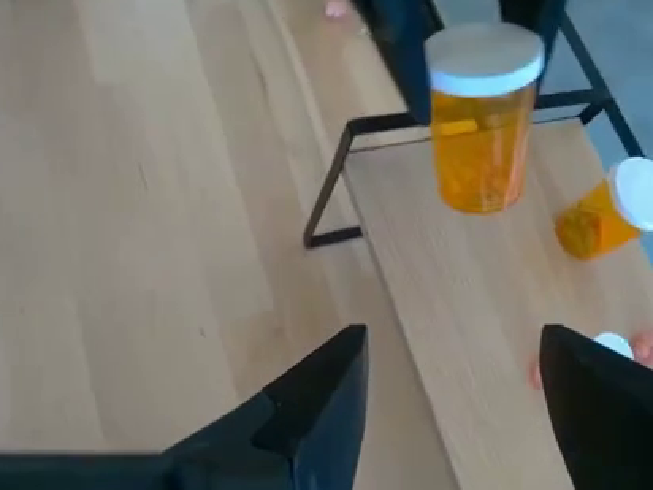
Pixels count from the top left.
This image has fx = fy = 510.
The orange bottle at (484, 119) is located 11.2 cm from the end effector's fingertips.
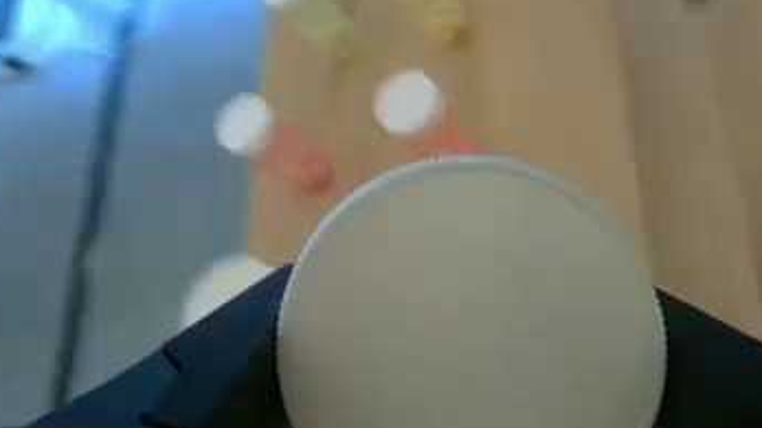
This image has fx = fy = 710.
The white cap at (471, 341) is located 1.7 cm from the end effector's fingertips.
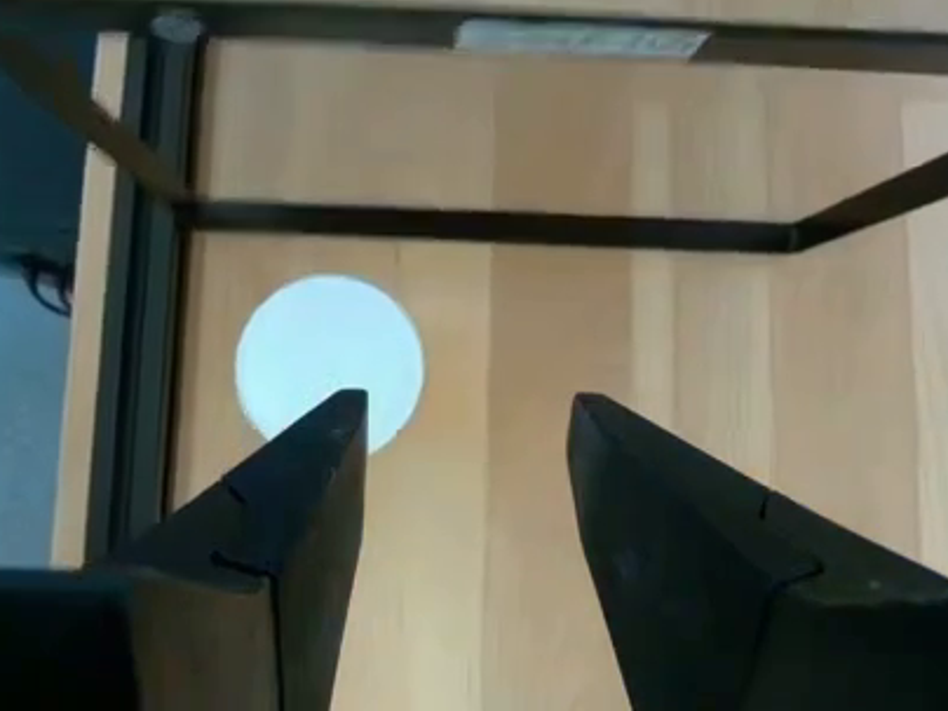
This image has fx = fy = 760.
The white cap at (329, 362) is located 8.0 cm from the end effector's fingertips.
